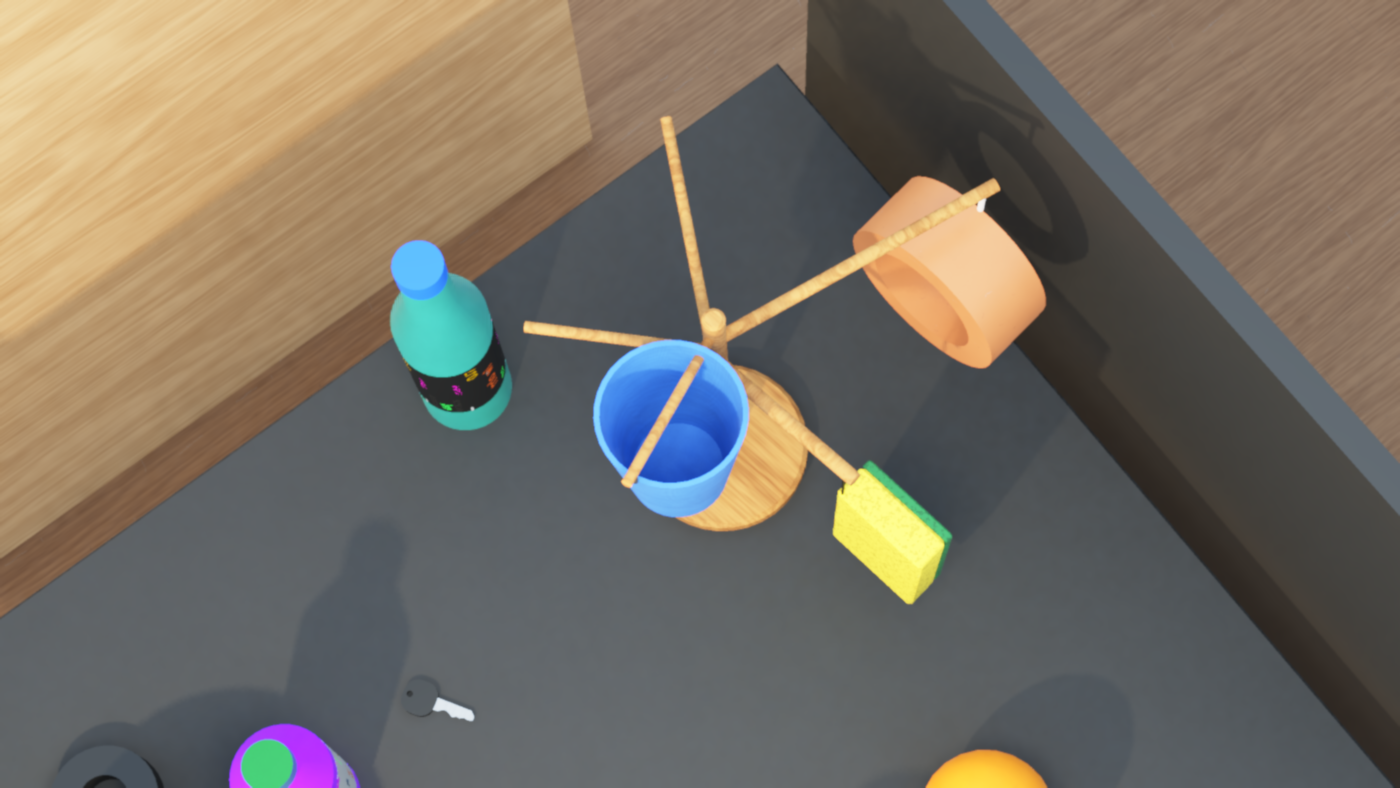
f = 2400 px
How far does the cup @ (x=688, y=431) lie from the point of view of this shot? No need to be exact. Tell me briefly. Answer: I'd estimate 5 feet.
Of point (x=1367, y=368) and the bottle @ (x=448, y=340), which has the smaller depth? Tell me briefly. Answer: That would be the bottle @ (x=448, y=340).
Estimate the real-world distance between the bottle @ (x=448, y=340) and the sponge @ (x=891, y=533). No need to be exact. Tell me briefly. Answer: Best guess: 1 foot.
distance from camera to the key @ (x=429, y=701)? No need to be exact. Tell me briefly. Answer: Depth: 5 feet.
